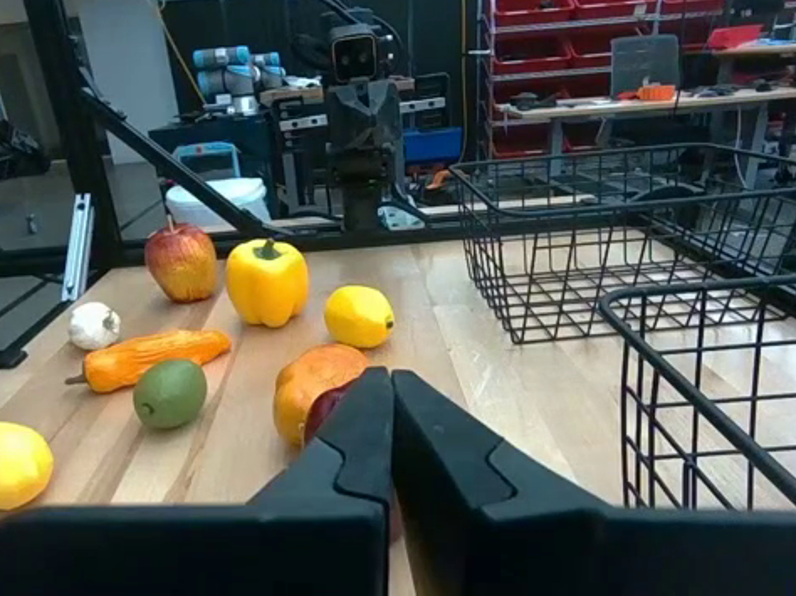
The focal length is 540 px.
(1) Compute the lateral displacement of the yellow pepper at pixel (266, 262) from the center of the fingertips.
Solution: 84 mm left
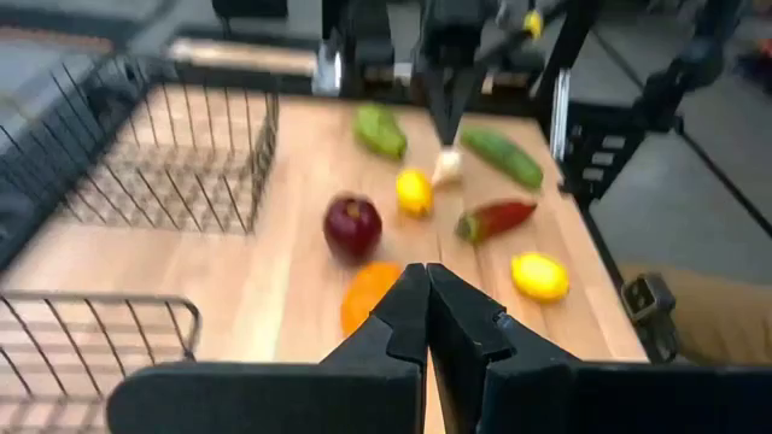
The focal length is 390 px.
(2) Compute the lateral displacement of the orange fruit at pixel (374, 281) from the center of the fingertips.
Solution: 26 mm left
